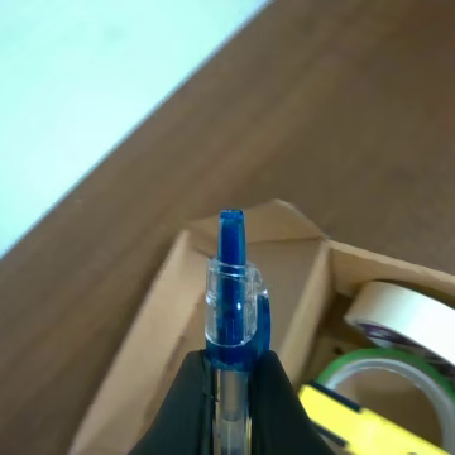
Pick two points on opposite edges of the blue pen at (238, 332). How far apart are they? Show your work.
True size ≈ 1.4 cm
Endpoints: (205, 332), (269, 332)
Size in the image = 269 - 205 = 64 px
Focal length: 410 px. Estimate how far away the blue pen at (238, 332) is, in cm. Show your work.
Distance = focal length · true size / size in the image = 410 · 1.4 / 64 = 9.0 cm
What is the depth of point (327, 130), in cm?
39.7
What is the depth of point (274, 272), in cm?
27.2
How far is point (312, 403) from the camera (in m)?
0.234
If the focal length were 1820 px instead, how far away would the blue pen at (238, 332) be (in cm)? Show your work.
Distance = focal length · true size / size in the image = 1820 · 1.4 / 64 = 39.8 cm
